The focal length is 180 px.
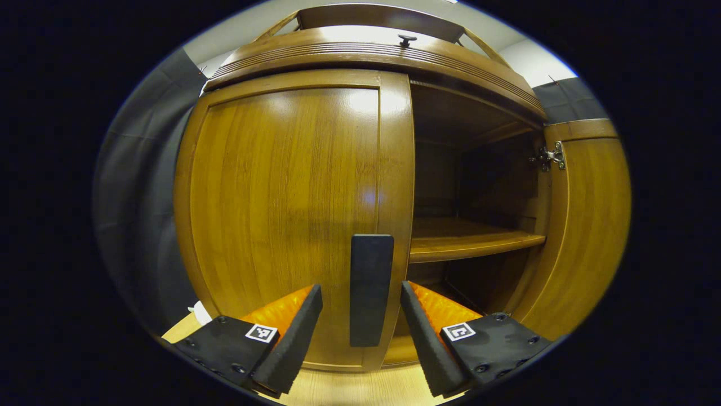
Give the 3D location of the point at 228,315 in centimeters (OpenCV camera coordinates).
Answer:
(-18.9, 18.1, 16.0)

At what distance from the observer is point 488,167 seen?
34.5cm

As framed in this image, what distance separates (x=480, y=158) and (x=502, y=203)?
0.510 ft

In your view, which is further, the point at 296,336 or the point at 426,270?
the point at 426,270

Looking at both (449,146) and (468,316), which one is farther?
(449,146)

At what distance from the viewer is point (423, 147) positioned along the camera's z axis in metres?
0.468

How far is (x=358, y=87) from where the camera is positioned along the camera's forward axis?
0.146 metres

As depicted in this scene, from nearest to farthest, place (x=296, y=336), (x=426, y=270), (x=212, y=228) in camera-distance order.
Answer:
(x=296, y=336) → (x=212, y=228) → (x=426, y=270)

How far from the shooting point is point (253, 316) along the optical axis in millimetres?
81

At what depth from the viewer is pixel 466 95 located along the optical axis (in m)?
0.159

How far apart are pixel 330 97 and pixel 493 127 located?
1.003 ft

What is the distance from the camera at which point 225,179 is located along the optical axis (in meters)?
0.147

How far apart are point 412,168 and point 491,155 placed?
0.328 m

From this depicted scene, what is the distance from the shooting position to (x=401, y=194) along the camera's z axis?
160 millimetres

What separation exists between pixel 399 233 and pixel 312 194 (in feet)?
0.290

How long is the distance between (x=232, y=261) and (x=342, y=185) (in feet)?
0.514

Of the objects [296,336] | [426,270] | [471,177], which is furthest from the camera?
[426,270]

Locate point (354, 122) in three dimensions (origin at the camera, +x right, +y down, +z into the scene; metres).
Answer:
(-0.004, -0.088, 0.151)

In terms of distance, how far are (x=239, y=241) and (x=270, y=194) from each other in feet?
0.225

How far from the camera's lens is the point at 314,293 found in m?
0.128

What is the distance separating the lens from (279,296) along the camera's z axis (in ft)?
0.537

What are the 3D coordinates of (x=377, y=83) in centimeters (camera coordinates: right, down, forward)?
(1.8, -14.4, 14.6)

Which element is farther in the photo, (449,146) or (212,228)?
(449,146)
